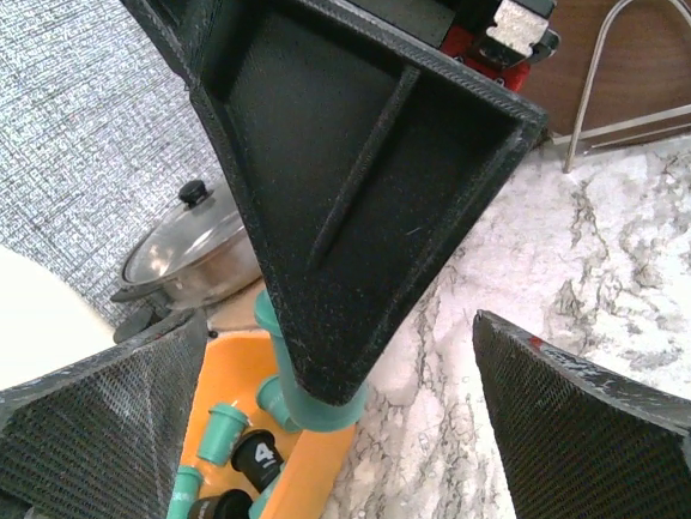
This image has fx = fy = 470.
The photo places the spot at (674, 106) at a depth of 16.9 in.
The photo places the spot at (551, 79) at a depth of 17.7 in.
The photo places the spot at (418, 222) at a depth of 3.6 in.
The photo places the spot at (13, 288) at a depth of 16.2 in.
The photo places the spot at (552, 121) at a depth of 18.7 in.
The photo places the spot at (586, 185) at a depth of 18.1 in.
